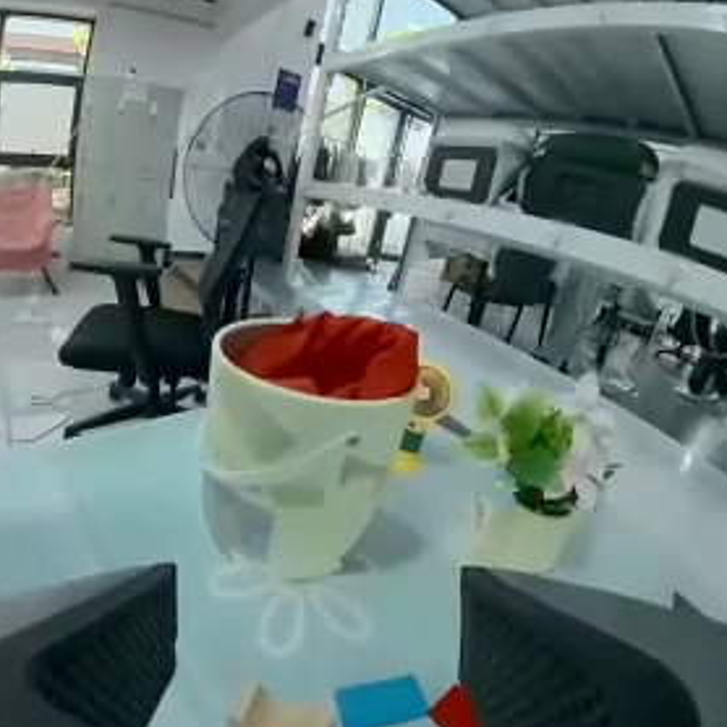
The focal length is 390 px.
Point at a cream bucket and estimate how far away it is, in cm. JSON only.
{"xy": [309, 458], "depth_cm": 26.7}
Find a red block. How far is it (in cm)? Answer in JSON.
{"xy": [448, 715], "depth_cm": 22.5}
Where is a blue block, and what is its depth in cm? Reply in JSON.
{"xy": [372, 704], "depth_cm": 22.6}
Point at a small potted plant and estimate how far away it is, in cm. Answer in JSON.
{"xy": [547, 451], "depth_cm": 34.0}
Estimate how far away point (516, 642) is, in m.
0.062
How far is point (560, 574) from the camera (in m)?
0.381
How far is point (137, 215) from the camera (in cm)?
338.4
